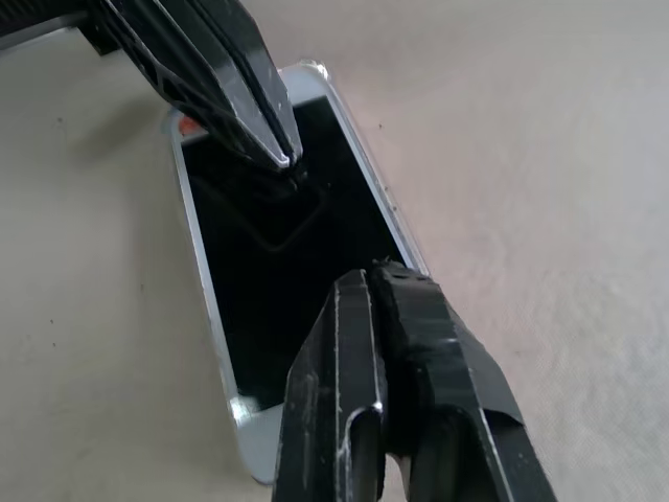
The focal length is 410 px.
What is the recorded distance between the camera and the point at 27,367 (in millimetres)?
113

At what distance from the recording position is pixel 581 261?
0.362ft

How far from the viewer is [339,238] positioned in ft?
0.372

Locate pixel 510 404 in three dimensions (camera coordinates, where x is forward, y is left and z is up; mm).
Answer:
(58, -26, -22)

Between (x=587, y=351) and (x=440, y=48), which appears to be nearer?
(x=587, y=351)

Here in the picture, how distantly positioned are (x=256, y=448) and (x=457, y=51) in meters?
0.139

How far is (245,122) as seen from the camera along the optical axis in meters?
0.109

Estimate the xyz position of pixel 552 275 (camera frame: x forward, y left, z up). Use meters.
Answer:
(0.110, -0.060, -0.007)

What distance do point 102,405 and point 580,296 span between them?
129mm

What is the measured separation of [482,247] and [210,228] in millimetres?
76

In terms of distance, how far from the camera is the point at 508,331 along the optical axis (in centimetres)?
10.6

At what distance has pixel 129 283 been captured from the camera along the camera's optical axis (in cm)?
12.0

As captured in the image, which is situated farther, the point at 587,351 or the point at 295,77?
the point at 295,77

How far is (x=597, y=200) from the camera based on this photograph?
11.6 cm

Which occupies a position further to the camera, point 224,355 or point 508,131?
point 508,131

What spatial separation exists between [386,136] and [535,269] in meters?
0.059

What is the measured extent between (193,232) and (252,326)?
3.4 centimetres

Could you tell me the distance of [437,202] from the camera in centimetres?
12.0

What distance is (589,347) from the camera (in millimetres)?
103

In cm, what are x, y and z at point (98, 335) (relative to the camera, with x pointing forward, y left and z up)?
(11.5, 6.5, -2.4)

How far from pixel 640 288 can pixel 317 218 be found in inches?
3.43
